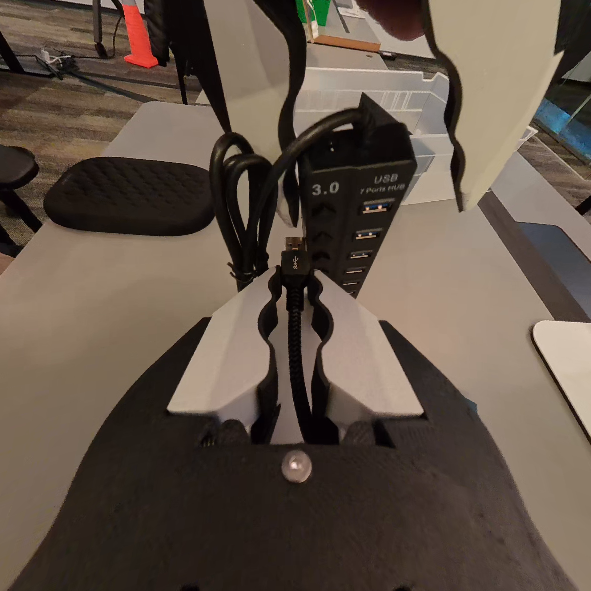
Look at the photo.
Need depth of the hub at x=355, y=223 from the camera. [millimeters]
128 mm
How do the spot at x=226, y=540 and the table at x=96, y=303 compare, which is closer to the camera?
The spot at x=226, y=540
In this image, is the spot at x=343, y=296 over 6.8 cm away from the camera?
Yes
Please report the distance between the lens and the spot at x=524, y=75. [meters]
0.071 m
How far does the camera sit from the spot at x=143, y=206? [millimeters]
282 mm
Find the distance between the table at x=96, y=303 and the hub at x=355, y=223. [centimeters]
24.2 cm
